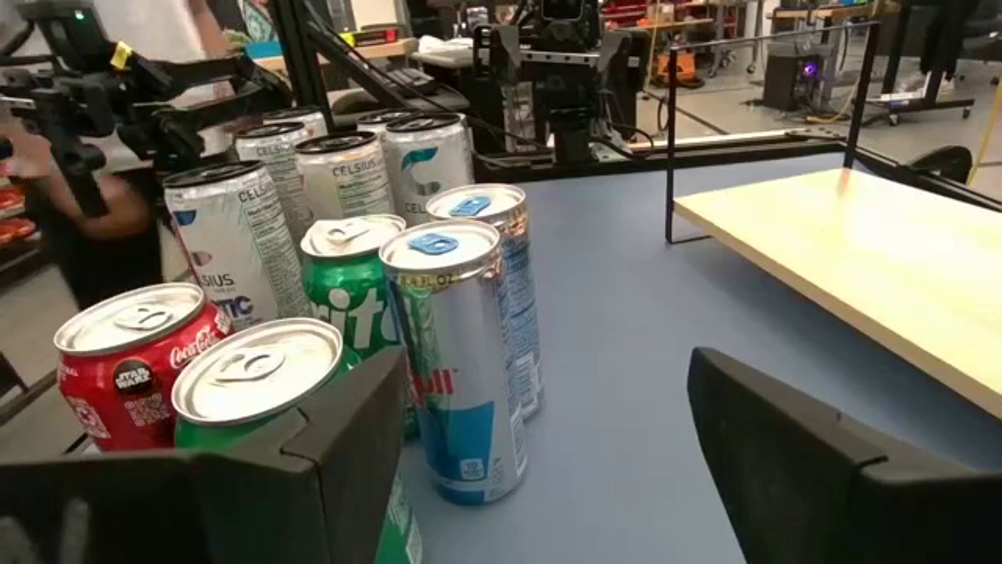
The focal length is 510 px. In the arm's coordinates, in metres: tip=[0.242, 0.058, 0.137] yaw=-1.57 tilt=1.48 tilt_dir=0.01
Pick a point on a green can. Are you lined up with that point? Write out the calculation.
Green can: pixel (353, 290)
Where the gripper would land if it went straight down: below the image
Offset right in the image ≈ -0.093 m
Offset up in the image ≈ 0.134 m
Image right, in the arm's axes = (cos(yaw), sin(yaw)) = (cos(-1.57), sin(-1.57)) = (0.001, -1.000)
Image up, in the arm's axes = (-sin(yaw), cos(yaw)) = (1.000, 0.001)
Move = offset right * image right + offset up * image up = -0.093 * (0.001, -1.000) + 0.134 * (1.000, 0.001) = (0.134, 0.093) m
New position = tip + move = (0.242, 0.058) + (0.134, 0.093) = (0.376, 0.151) m
Distance to move = sqrt(0.134^2 + 0.093^2) = 0.163 m
Lined up (within 0.02 m)? 0.163 >= 0.02, so no
